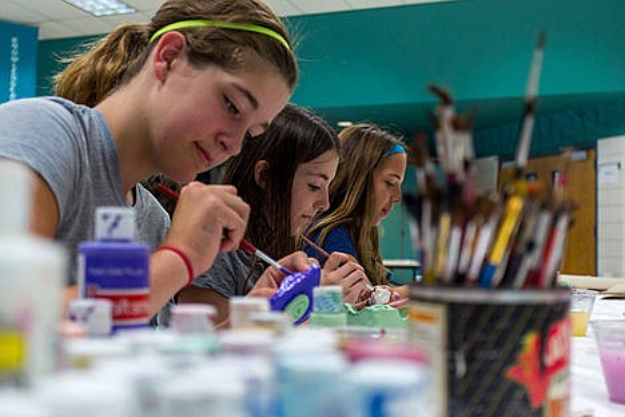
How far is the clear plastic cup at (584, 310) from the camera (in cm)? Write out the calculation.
Edges: (584, 289), (579, 336)
Physical size ~ 11.1 cm
Size in the image = sqrt((584 - 579)**2 + (336 - 289)**2) = 47 px
Focal length ~ 650 px
Distance from the camera = focal length * physical size / size in the image = 650 * 11.1 / 47 = 153.5 cm
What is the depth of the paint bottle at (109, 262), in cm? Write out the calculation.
Edges: (114, 207), (113, 332)
Physical size ~ 10.2 cm
Size in the image = sqrt((114 - 113)**2 + (332 - 207)**2) = 125 px
Distance from the camera = focal length * physical size / size in the image = 650 * 10.2 / 125 = 53.0 cm
